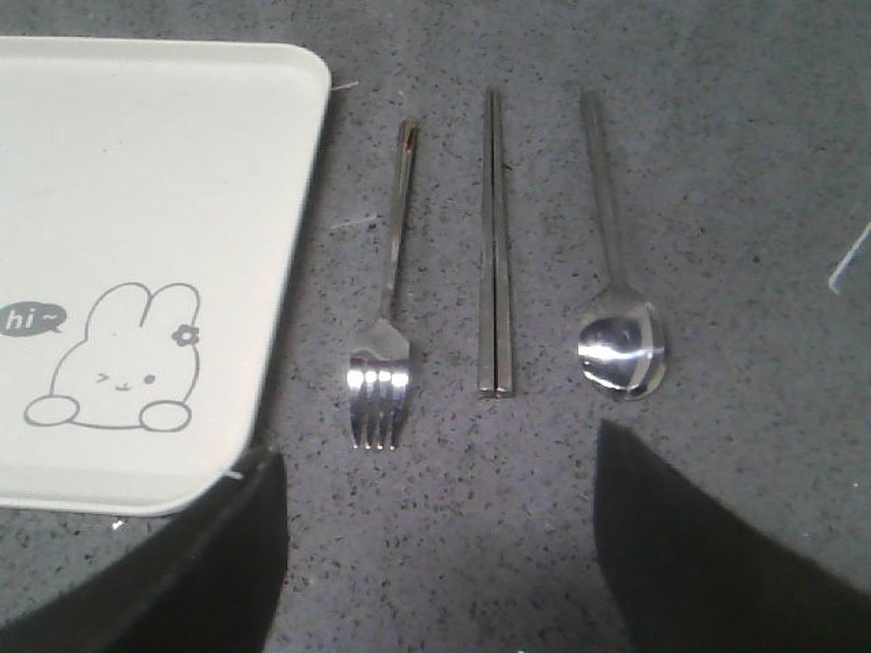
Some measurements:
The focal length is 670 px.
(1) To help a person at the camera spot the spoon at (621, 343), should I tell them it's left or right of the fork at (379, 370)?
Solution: right
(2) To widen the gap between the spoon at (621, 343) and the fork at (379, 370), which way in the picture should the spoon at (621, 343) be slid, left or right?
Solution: right
